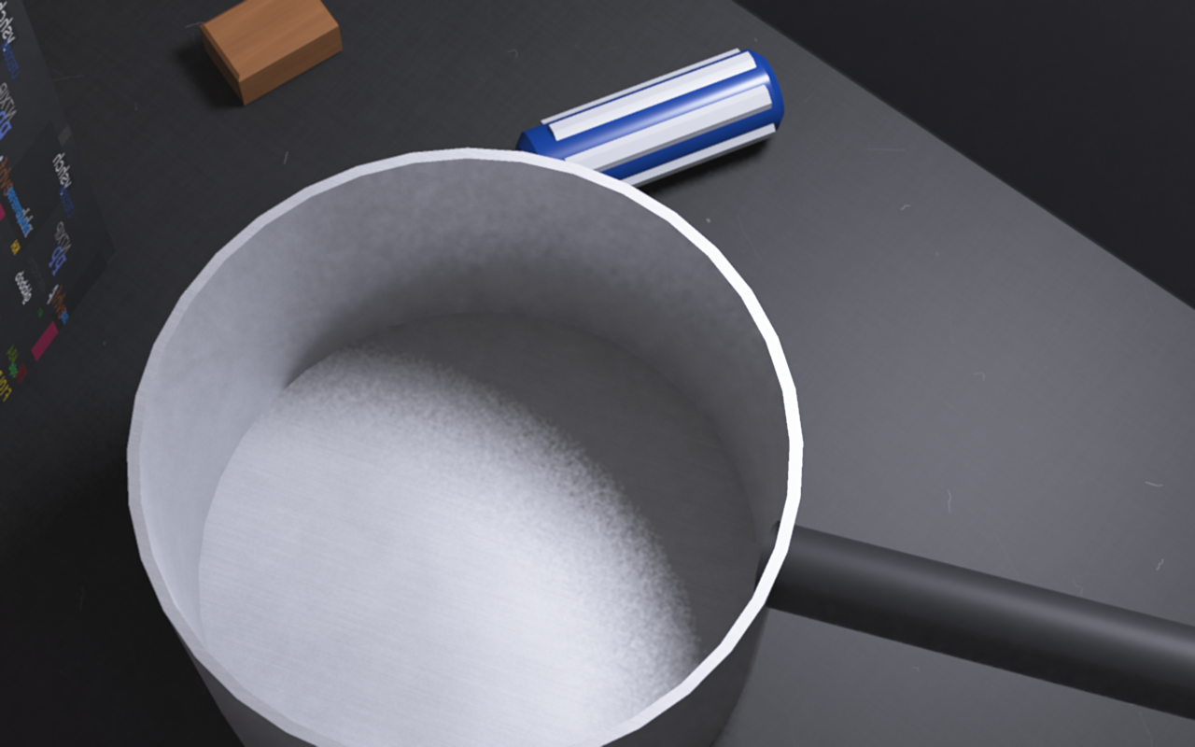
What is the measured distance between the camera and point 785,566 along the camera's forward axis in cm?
65.4

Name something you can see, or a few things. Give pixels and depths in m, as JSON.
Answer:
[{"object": "block", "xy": [269, 43], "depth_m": 0.802}, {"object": "pot", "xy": [521, 480], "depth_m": 0.760}]

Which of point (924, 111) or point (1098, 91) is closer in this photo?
point (1098, 91)

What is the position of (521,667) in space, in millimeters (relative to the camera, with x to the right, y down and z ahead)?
(-21, 82, 738)

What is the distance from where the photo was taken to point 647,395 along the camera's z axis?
0.770 m

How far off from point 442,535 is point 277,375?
0.067 meters

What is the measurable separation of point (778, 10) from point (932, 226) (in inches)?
17.91

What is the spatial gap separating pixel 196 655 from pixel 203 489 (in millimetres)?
107

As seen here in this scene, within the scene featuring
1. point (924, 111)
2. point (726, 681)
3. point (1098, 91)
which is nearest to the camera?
point (726, 681)

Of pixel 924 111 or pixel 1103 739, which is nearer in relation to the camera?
pixel 1103 739

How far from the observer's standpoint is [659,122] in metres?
0.781

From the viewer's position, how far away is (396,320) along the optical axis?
77.7 cm

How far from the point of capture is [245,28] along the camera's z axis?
2.639ft

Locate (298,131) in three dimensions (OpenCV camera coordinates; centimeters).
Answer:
(-9.2, -7.4, 80.9)

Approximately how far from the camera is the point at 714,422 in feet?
2.501

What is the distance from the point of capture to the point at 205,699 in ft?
2.421

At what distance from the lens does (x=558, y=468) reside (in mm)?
761

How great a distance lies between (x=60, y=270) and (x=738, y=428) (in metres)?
0.200
